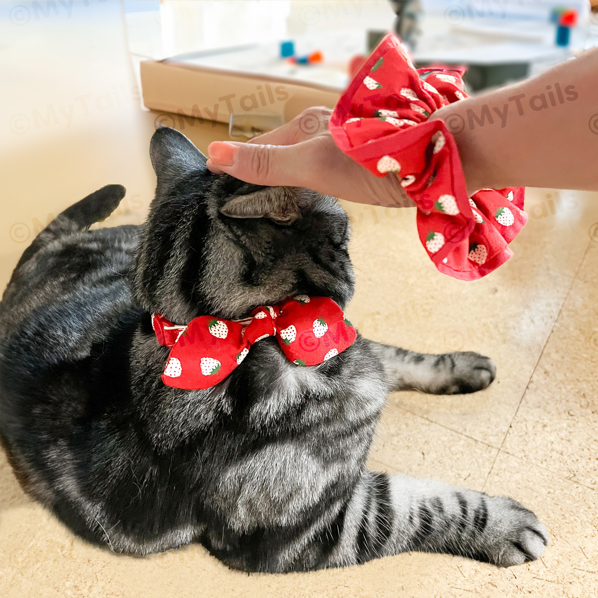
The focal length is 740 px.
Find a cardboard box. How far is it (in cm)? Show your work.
Position in the image: (230, 90)
Edges: (142, 84), (340, 95)
Span in the image = sqrt((340 - 142)^2 + (95 - 84)^2) = 198 px
True span: about 24.0 cm
Depth = focal length * true span / span in the image = 740 * 24.0 / 198 = 89.7 cm
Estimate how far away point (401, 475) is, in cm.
57.3
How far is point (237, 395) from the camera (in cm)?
47.8
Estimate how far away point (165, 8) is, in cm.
85.0
